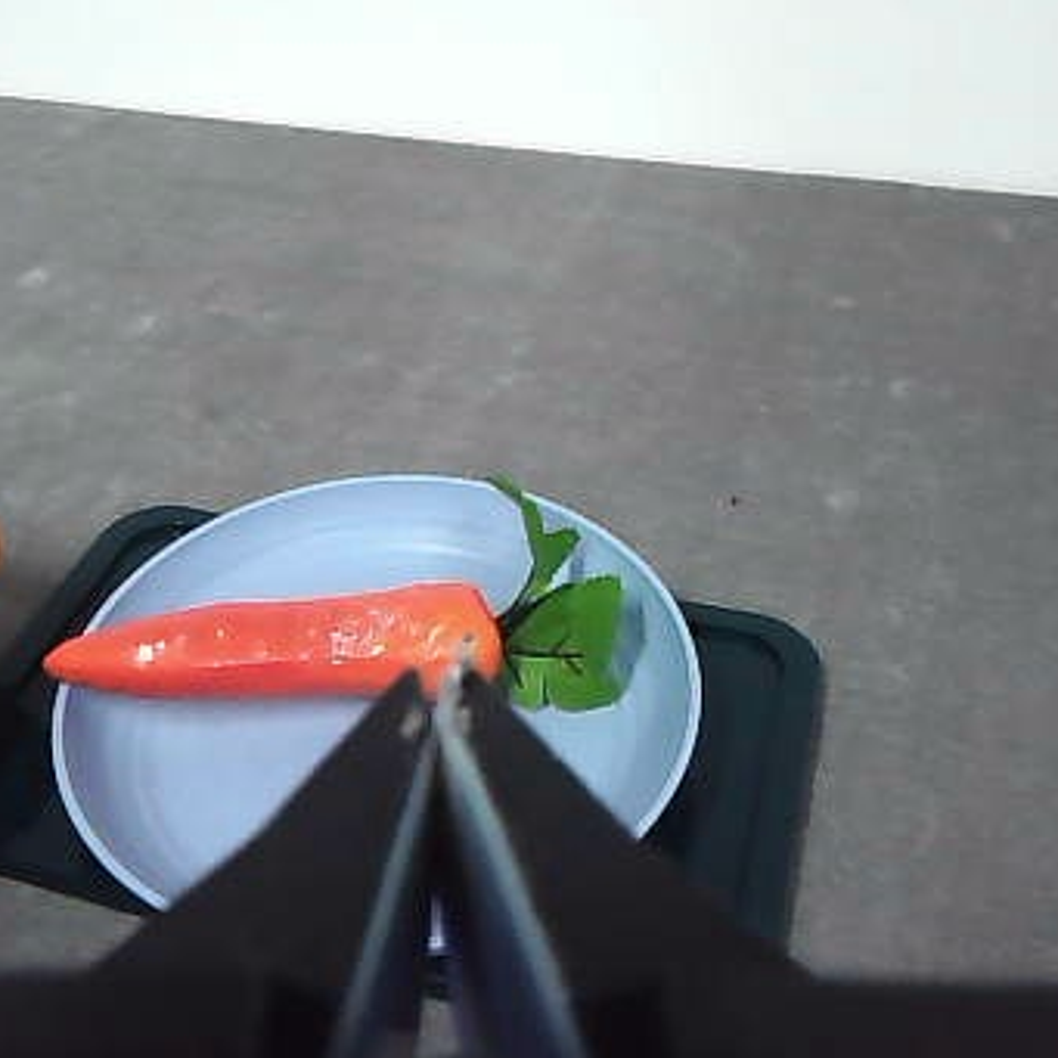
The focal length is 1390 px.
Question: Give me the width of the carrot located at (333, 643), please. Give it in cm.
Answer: roughly 2.8 centimeters

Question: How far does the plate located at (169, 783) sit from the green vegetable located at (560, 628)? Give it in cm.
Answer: roughly 13.2 centimeters

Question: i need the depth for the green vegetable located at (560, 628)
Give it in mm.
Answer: roughly 450 millimeters

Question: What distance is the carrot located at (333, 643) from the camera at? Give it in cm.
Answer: roughly 43.0 centimeters

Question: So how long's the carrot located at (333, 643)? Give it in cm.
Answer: roughly 13.7 centimeters

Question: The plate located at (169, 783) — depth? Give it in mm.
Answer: roughly 432 millimeters

